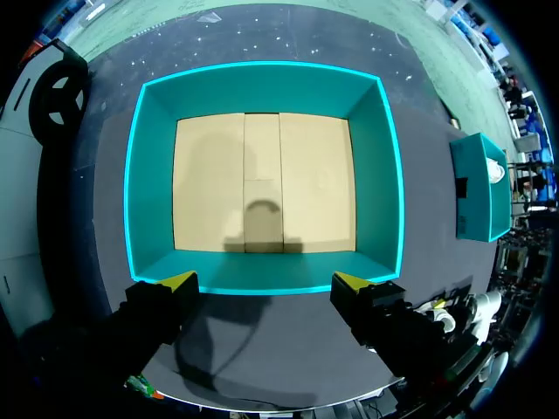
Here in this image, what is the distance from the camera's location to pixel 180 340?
1.082ft

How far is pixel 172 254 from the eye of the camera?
297mm

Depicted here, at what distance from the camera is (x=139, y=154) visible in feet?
0.685

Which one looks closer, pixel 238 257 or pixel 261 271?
pixel 261 271

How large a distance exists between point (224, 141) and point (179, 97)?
0.122 meters

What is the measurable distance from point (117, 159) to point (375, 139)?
541 millimetres

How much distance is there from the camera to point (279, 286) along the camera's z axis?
20.1 cm

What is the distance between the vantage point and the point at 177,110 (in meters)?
0.281

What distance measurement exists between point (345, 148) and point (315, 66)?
179 mm

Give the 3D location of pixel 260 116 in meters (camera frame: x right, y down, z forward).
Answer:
(-0.024, -0.178, 0.324)

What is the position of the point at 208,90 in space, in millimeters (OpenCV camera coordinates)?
(-104, -190, 239)

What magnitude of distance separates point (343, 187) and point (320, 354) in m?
0.402

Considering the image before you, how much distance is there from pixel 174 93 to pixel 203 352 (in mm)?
554

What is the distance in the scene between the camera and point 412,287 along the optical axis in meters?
0.347

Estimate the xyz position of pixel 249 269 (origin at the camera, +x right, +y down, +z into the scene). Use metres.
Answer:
(-0.034, 0.086, 0.254)

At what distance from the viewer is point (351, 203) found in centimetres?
33.3

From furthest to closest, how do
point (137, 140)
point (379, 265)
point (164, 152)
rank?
point (164, 152) > point (379, 265) > point (137, 140)

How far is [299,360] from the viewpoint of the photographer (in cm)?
33.9

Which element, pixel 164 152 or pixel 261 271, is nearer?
pixel 261 271

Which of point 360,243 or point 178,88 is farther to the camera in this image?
point 360,243

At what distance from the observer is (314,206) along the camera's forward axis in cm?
33.0

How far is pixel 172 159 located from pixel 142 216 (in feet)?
0.465

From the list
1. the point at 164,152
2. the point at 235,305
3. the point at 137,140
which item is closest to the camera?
the point at 137,140
